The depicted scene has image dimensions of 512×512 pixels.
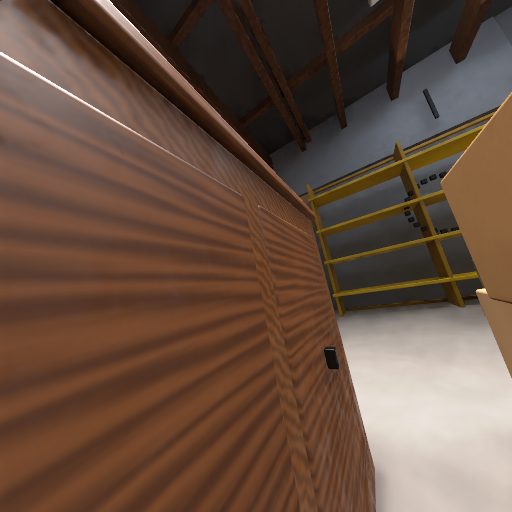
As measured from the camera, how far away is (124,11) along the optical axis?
193.7cm

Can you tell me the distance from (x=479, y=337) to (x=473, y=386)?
2.813ft

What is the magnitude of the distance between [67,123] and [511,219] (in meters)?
0.639

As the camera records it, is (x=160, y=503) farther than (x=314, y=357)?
No

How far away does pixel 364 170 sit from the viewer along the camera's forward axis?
136.30 inches

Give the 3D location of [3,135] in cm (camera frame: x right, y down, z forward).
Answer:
(-14.8, -7.1, 10.6)

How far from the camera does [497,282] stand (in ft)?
1.371

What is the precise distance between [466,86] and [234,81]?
3.926 metres

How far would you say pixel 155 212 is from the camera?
0.572 feet

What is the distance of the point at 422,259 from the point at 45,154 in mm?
4457

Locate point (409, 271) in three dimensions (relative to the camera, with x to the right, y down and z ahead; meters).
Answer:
(2.856, 0.288, 3.345)

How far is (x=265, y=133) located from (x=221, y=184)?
16.583 feet

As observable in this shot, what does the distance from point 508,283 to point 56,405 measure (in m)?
0.709

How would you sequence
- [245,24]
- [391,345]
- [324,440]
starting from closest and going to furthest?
[324,440], [391,345], [245,24]

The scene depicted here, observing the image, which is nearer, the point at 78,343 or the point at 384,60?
the point at 78,343

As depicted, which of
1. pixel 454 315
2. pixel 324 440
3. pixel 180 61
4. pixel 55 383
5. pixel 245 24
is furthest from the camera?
pixel 180 61

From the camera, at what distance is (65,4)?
15.7 cm

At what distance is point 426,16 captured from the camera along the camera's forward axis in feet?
9.314

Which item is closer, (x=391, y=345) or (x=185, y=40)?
(x=391, y=345)

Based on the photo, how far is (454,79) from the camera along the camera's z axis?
309.4 cm

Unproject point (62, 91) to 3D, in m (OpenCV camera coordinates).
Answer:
(-0.147, -0.125, 0.136)

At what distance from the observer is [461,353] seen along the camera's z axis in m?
1.276

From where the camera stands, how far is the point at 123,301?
13.4 centimetres
